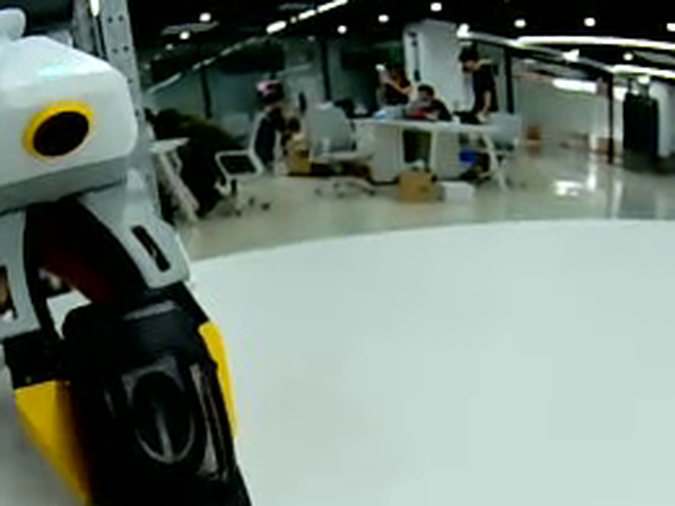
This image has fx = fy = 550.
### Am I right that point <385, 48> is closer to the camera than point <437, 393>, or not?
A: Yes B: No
B

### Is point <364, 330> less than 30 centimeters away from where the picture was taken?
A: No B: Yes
A

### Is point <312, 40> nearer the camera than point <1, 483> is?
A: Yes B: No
B

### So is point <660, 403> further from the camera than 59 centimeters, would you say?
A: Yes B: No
B

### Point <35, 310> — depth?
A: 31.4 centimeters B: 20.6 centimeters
B

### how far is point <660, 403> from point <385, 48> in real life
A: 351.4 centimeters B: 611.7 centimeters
B

